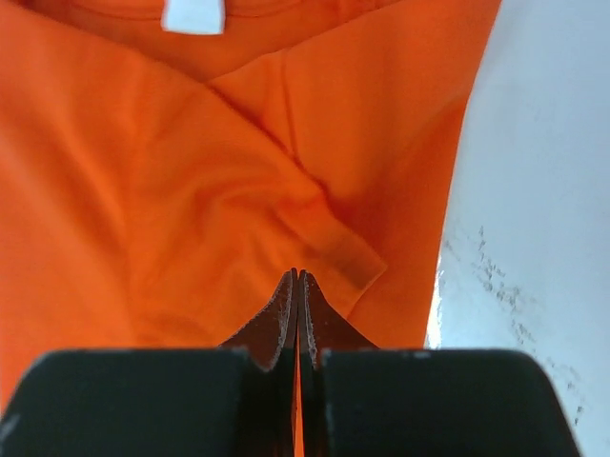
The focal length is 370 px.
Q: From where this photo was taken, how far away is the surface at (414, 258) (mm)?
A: 163 mm.
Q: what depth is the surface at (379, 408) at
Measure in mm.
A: 31 mm.
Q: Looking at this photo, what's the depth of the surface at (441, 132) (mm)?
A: 153 mm.
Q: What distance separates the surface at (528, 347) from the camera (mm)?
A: 165 mm.
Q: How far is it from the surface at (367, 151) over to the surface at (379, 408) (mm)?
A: 135 mm.
